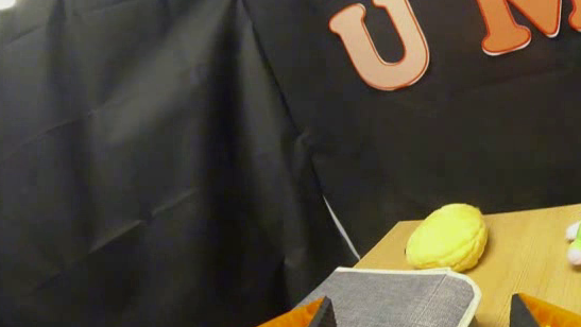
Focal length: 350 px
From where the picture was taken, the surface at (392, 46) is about 0.833 metres away.
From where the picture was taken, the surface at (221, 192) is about 1.031 metres away.
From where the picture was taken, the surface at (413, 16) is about 0.751 metres away.
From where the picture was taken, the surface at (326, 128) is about 1.109 metres away.
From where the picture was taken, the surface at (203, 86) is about 1.086 metres away.
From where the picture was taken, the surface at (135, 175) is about 0.976 metres away.
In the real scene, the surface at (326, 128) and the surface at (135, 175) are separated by 0.628 metres, point to point.
